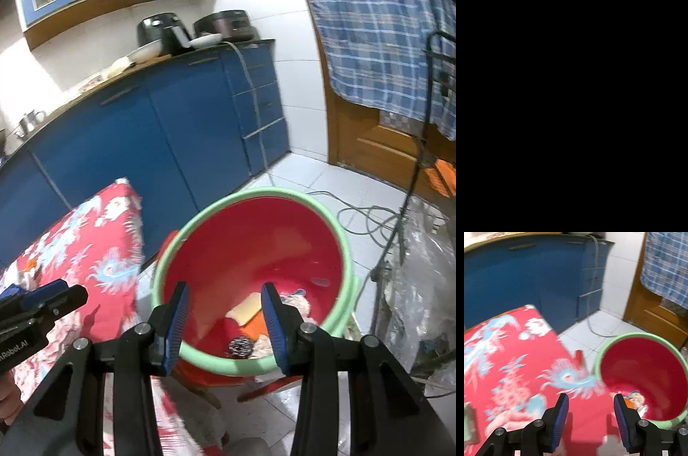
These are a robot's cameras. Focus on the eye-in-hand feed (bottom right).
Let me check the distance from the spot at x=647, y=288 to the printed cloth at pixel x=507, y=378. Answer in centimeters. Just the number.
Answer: 116.0
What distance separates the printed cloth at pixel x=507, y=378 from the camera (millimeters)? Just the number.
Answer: 196
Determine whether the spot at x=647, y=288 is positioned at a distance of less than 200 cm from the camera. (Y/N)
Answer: Y
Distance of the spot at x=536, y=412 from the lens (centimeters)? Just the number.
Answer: 15.8
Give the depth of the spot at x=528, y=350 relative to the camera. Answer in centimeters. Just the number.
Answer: 24.2
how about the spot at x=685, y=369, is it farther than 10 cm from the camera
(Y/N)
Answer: Y
